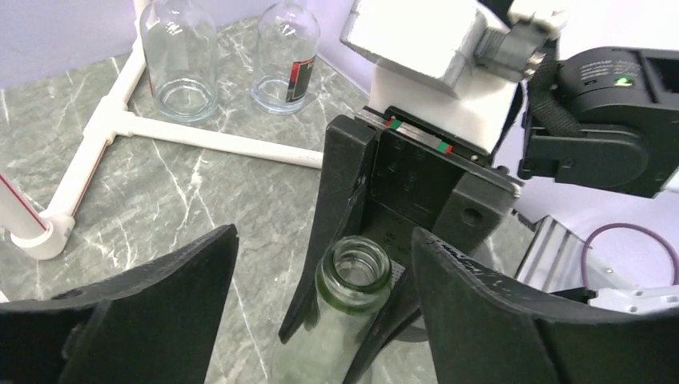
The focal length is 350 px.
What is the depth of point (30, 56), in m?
0.476
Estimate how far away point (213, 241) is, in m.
0.122
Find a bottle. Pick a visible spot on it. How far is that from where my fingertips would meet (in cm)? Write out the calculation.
Where the fingertips would meet: pixel (324, 234), depth ≈ 14.9 cm
Bottle: pixel (178, 31), depth ≈ 42.3 cm
Ahead = object depth - fingertip depth = 42.3 - 14.9 = 27.4 cm
Right of the fingertips ≈ -19.2 cm
Down from the fingertips ≈ -21.8 cm
Total distance = sqrt(ahead^2 + right^2 + down^2) = sqrt(27.4^2 + (-19.2)^2 + (-21.8)^2) = 39.9 cm
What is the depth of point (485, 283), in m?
0.086
